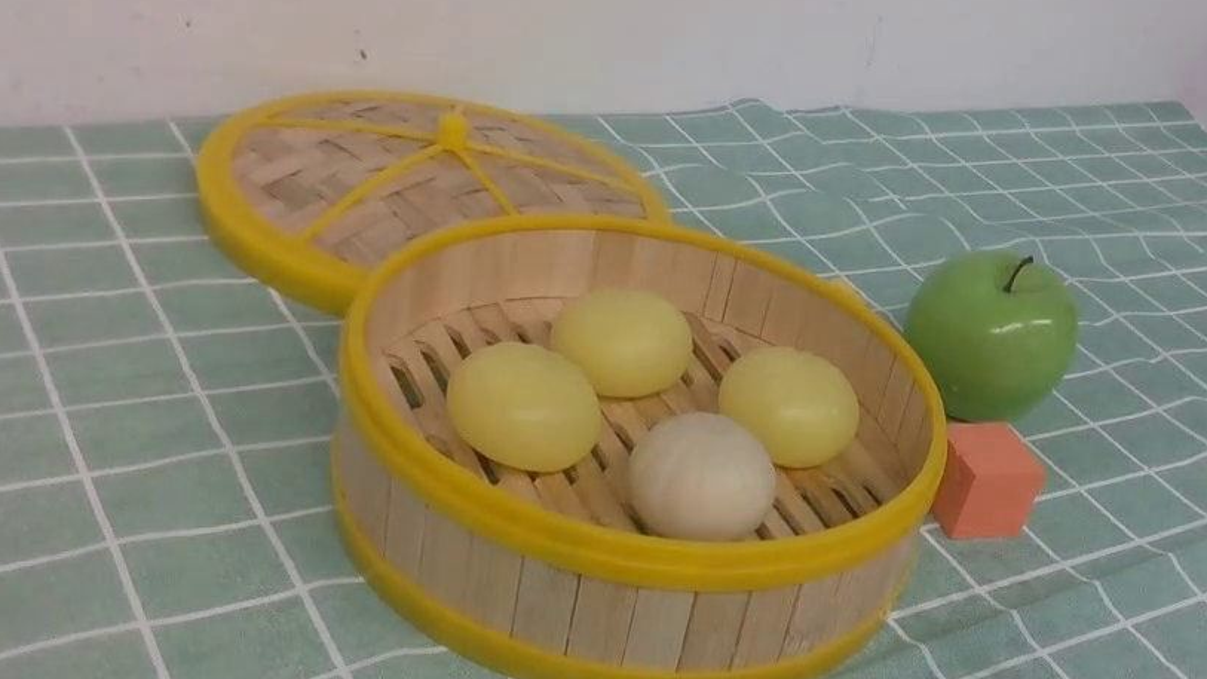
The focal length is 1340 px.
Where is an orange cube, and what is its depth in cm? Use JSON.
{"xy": [995, 471], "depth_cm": 53.9}
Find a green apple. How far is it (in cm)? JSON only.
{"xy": [995, 308], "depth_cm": 60.4}
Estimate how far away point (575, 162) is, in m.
0.73
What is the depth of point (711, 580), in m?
0.41
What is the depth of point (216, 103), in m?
0.70
